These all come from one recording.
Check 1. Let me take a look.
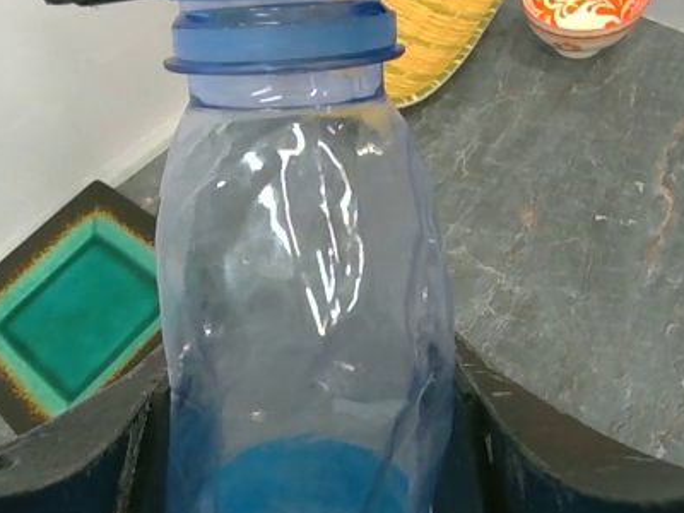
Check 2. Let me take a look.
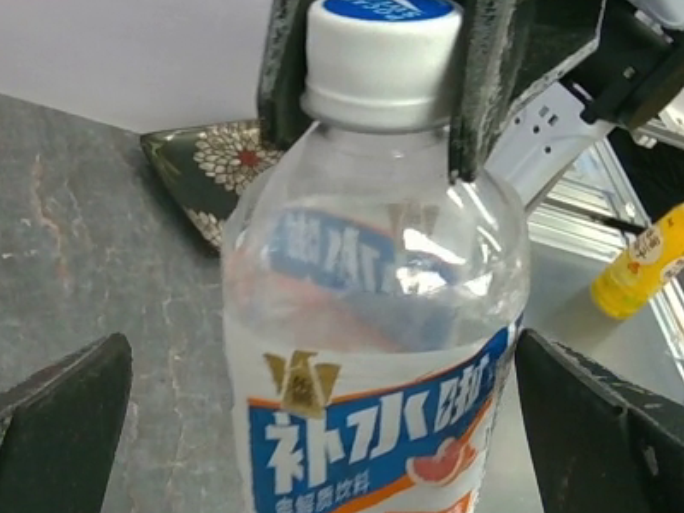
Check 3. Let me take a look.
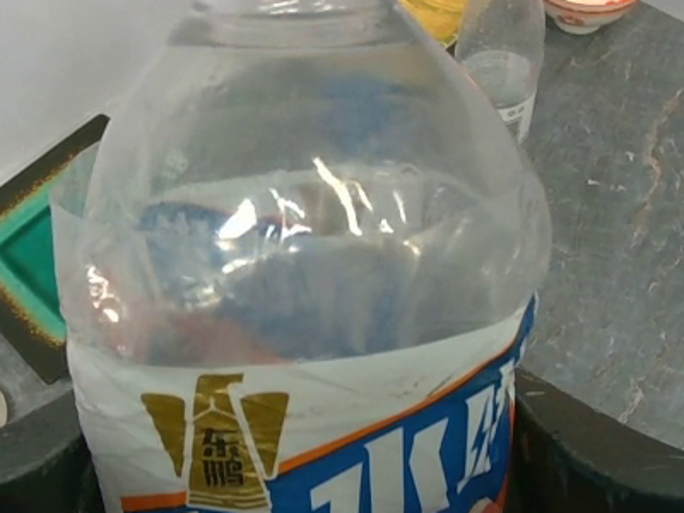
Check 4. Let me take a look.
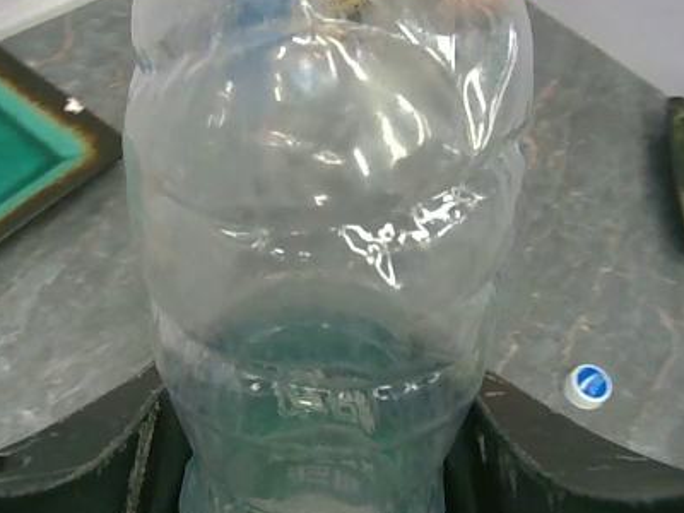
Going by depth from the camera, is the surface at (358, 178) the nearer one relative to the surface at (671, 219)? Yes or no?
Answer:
Yes
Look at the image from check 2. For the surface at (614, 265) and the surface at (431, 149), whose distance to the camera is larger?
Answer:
Given the surface at (614, 265) and the surface at (431, 149), the farther one from the lens is the surface at (614, 265).
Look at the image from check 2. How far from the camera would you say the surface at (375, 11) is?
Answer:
Looking through the camera, the surface at (375, 11) is about 12.3 cm away.
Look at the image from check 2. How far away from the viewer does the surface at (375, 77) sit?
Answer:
The camera depth at the surface at (375, 77) is 12.0 cm.
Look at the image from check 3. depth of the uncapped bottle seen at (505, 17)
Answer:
The depth of the uncapped bottle seen at (505, 17) is 44.9 cm.
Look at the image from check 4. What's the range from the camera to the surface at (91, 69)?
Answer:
The distance between the lens and the surface at (91, 69) is 60.9 cm.
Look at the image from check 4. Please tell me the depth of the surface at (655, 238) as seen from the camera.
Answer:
The distance from the camera to the surface at (655, 238) is 59.5 cm.
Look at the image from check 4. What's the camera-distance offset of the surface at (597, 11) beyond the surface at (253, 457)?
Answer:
Measured from the camera, the surface at (597, 11) sits behind the surface at (253, 457) by 67.1 cm.
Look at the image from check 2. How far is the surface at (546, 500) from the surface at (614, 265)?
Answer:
A string stretched from the surface at (546, 500) to the surface at (614, 265) would measure 84.0 cm.
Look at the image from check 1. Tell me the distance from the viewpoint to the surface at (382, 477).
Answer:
The picture puts the surface at (382, 477) at a depth of 9.1 cm.
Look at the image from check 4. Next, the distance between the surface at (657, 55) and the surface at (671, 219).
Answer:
Straight-line distance, the surface at (657, 55) to the surface at (671, 219): 22.4 cm.
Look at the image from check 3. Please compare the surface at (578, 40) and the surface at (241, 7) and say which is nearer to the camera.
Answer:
Measured from the camera, the closer of the surface at (578, 40) and the surface at (241, 7) is the surface at (241, 7).
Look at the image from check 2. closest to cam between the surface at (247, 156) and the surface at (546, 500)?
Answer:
Checking the surface at (247, 156) against the surface at (546, 500), the one with less depth is the surface at (546, 500).
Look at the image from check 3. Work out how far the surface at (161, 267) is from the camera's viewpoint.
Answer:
The distance from the camera to the surface at (161, 267) is 7.0 cm.
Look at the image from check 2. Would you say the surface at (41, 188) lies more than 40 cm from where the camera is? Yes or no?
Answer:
Yes
